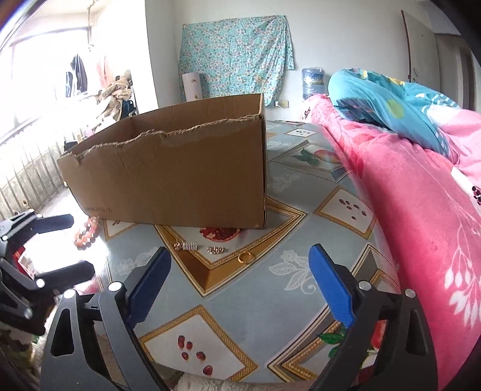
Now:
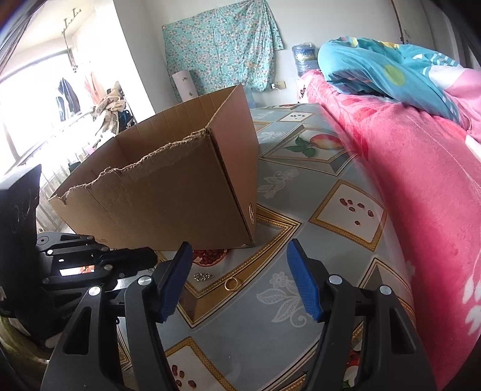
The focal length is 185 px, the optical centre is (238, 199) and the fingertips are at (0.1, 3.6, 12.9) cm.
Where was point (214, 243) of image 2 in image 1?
[231, 220]
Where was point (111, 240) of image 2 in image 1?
[120, 210]
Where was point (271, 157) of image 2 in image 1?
[279, 161]
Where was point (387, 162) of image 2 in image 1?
[379, 178]
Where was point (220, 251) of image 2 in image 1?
[233, 229]
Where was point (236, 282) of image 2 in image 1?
[249, 256]
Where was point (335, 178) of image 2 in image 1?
[336, 184]
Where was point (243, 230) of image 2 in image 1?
[260, 212]
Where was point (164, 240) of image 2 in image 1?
[181, 215]
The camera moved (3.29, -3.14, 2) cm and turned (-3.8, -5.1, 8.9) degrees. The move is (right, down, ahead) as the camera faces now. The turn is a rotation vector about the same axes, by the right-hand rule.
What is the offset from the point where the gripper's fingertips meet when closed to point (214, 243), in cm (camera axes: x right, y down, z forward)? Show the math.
Match in image 1: (231, 220)
Lens distortion: small
Without the rotation = (231, 220) rotated by (3.8, 5.1, -8.9) degrees = (250, 207)
Shift in x = 250 - 214 = 36 px
Pixels from centre = 250 - 238 = 12 px
Depth = (focal length × move right - pixels from centre × move ahead) / shift = (185 × 3.29 - 12 × 2) / 36 = (608.65 - 24) / 36 = 584.65 / 36 = 16.2 cm
Right of the camera = (x - centre x) × depth / focal length = (214 - 238) × 16.2 / 185 = -2.1 cm
Down from the camera = (y - centre y) × depth / focal length = (243 - 199) × 16.2 / 185 = 3.9 cm
Offset = (right, down, depth) - fingertips = (-2.1, 3.9, 16.2) - (0.1, 3.6, 12.9) = (-2.2, 0.3, 3.3) cm
Between the fingers? no
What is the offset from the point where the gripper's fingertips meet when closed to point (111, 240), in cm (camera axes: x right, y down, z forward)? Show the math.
Match in image 1: (120, 210)
Lens distortion: too large to triangulate
Estimated depth ≈ 18.4 cm
Right of the camera ≈ -15.5 cm
Down from the camera ≈ 5.1 cm
Offset = (right, down, depth) - fingertips = (-15.5, 5.1, 18.4) - (0.1, 3.6, 12.9) = (-15.6, 1.5, 5.5) cm
Between the fingers? no
